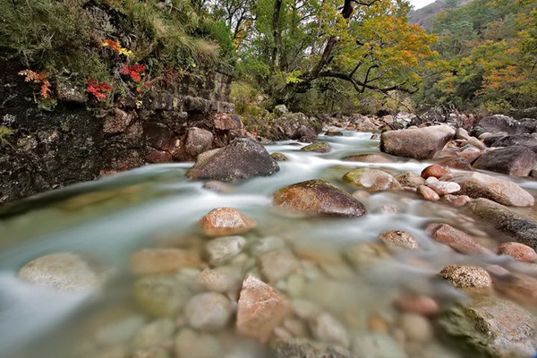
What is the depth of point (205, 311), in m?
1.609
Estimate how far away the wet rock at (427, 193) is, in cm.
394.1
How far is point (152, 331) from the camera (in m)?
1.461
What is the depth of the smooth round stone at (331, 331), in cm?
153.5
